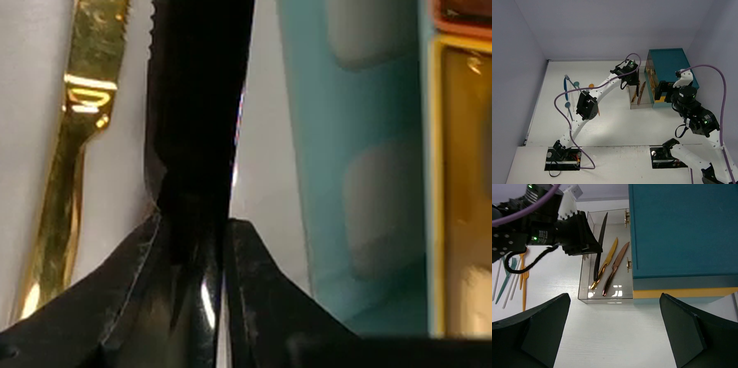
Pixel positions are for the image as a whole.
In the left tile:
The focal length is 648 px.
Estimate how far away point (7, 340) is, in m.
0.077
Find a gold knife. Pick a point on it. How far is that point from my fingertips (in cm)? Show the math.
Where the fingertips would meet: pixel (198, 230), depth ≈ 14.9 cm
Gold knife: pixel (95, 63), depth ≈ 22.3 cm
Forward = object depth − fingertip depth = 22.3 − 14.9 = 7.4 cm
Right of the fingertips ≈ -3.9 cm
Down from the fingertips ≈ -4.9 cm
Total distance = √(forward² + right² + down²) = √(7.4² + (-3.9)² + (-4.9)²) = 9.7 cm
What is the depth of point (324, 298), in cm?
31.3
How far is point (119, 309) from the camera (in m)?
0.090
